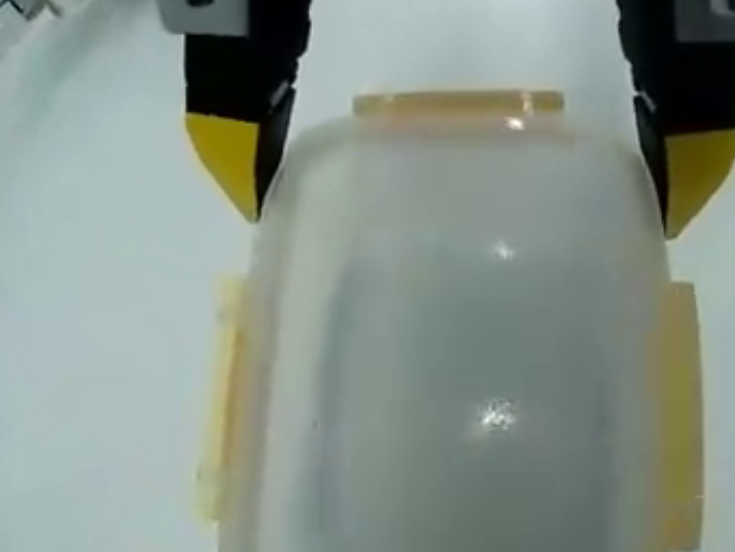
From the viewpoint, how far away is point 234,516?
4.83 inches

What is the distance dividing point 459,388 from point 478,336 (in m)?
0.017

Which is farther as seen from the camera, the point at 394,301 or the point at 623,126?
the point at 623,126

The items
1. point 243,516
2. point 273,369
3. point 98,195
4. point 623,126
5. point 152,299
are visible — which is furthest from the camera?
point 98,195

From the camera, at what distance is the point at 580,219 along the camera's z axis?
140 millimetres

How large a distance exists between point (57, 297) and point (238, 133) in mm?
233

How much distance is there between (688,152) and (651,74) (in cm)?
2.0

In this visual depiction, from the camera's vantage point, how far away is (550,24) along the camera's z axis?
237 mm

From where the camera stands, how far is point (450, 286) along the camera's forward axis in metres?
0.141

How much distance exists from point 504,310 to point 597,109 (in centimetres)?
14.0

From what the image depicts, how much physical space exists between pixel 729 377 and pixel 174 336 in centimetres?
24.7

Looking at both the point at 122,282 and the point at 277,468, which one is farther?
the point at 122,282

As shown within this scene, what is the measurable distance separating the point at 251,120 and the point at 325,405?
0.084 meters

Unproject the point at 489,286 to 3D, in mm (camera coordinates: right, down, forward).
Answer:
(37, 3, 138)

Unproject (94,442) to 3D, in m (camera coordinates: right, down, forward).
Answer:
(-0.149, 0.076, 0.201)

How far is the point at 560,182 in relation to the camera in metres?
0.145

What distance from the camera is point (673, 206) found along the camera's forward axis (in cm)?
9.3

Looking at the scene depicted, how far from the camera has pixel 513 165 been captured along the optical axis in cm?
15.1

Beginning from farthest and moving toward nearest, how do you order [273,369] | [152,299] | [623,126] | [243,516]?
[152,299]
[623,126]
[273,369]
[243,516]

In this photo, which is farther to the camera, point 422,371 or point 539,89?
point 539,89

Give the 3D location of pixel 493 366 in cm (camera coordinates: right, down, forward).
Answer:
(3.7, 2.6, 12.7)

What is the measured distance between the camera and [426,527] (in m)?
0.111

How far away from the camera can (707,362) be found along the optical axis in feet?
0.463
